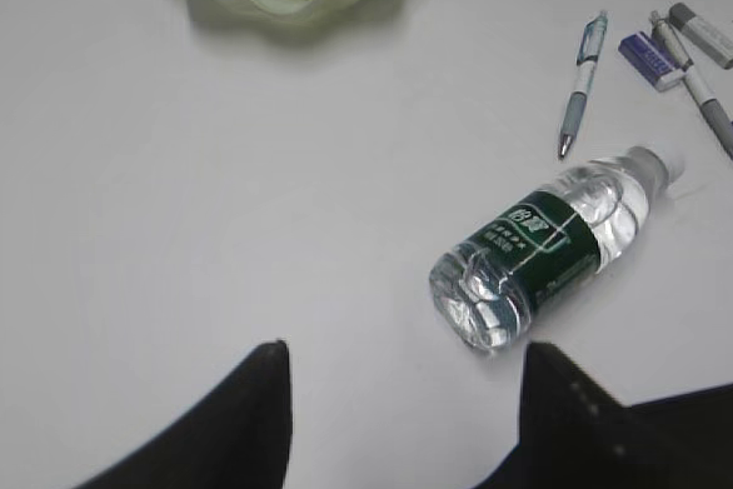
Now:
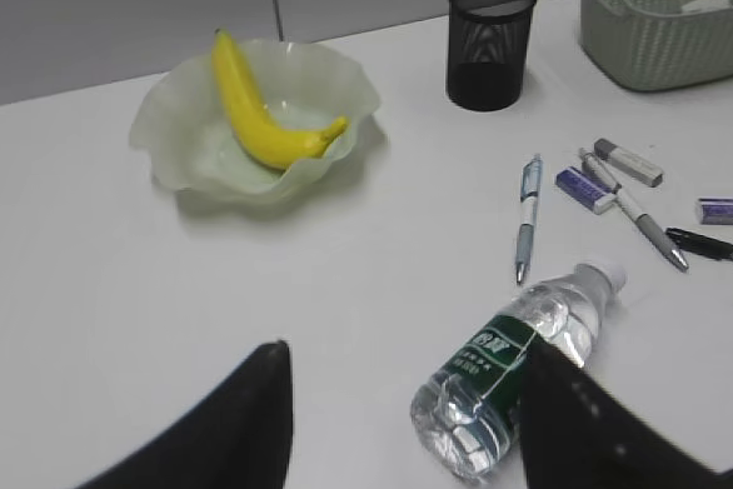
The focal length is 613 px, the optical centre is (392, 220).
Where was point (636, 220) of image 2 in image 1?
[701, 105]
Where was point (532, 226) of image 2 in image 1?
[585, 96]
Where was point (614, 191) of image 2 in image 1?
[684, 68]
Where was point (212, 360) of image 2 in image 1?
[219, 193]
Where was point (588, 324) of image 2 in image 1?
[636, 213]
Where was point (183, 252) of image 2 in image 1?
[193, 68]
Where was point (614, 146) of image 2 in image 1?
[693, 15]
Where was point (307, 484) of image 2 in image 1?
[311, 334]
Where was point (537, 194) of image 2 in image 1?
[596, 59]
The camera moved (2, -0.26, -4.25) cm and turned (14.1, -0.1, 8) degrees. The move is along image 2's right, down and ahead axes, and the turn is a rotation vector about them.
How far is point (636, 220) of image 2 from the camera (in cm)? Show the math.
Same point in image 1: (701, 105)
Lens distortion: small
Without the rotation = (701, 105) rotated by (-14.1, 0.1, -8) degrees = (687, 216)
Parallax in x = 687 - 636 = 51 px
Pixels from centre = 687 - 392 = 295 px
Depth = (focal length * move right - pixels from centre * move ahead) / parallax = (613 * 2 - 295 * (-4.25)) / 51 = (1226 - (-1253.75)) / 51 = 2479.75 / 51 = 48.6 cm
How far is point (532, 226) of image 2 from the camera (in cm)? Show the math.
Same point in image 1: (585, 96)
Lens distortion: small
Without the rotation = (585, 96) rotated by (-14.1, 0.1, -8) degrees = (573, 223)
Parallax in x = 573 - 532 = 41 px
Pixels from centre = 573 - 392 = 181 px
Depth = (focal length * move right - pixels from centre * move ahead) / parallax = (613 * 2 - 181 * (-4.25)) / 41 = (1226 - (-769.25)) / 41 = 1995.25 / 41 = 48.7 cm
